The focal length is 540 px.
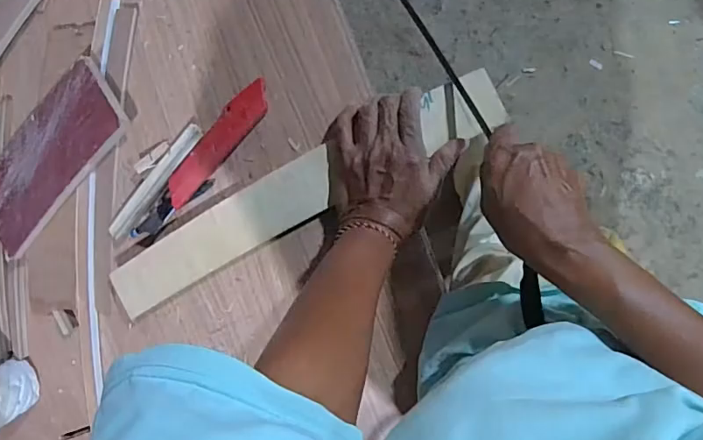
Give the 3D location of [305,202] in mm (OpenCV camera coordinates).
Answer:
(-40, -16, 469)

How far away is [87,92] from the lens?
484 millimetres

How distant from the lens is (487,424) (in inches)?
8.34

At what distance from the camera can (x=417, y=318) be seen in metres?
0.476

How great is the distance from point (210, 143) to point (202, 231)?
8.0cm

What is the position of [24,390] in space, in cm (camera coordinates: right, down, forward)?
(-39.8, 17.9, 53.2)

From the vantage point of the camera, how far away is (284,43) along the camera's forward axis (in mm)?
478

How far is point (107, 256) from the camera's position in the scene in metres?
0.524

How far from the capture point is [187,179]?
0.478 meters

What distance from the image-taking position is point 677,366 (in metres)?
0.259

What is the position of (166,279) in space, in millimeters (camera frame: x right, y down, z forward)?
(-182, 53, 503)

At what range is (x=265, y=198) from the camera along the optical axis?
1.564ft

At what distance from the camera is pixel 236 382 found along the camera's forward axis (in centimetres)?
23.2
